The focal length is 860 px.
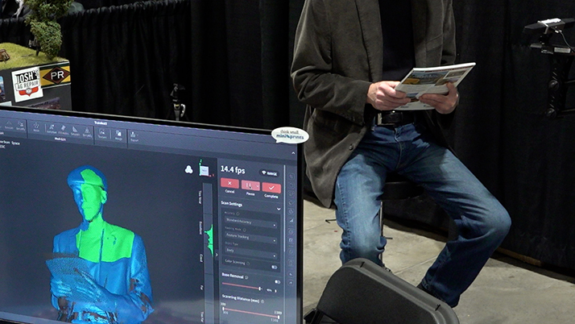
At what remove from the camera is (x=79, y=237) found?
1.61m

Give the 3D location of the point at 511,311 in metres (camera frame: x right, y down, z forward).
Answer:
(0.94, 0.63, 3.61)

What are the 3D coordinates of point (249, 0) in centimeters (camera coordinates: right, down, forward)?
(-23, -97, 515)

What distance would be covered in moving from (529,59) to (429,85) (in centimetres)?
124

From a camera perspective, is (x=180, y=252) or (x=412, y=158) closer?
(x=180, y=252)

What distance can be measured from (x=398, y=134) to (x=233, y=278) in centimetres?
156

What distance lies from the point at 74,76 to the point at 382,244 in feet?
8.79

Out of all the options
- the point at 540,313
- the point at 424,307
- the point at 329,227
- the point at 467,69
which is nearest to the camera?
the point at 424,307

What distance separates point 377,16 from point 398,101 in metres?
0.36

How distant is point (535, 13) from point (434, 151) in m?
1.10

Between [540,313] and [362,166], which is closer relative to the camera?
[362,166]

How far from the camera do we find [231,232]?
4.99ft

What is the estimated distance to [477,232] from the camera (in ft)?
9.54

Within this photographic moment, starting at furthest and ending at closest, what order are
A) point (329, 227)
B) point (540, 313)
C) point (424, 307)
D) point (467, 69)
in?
point (329, 227), point (540, 313), point (467, 69), point (424, 307)

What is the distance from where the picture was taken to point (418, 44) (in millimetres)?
3034

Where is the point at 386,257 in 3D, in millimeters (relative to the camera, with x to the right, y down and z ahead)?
(483, 463, 4182)

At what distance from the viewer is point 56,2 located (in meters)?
4.08

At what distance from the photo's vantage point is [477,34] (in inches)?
155

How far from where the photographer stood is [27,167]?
5.35 feet

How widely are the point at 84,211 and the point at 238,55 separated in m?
3.76

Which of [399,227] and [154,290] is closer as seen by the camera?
[154,290]

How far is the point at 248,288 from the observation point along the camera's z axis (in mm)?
1532

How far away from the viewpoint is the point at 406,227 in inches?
180
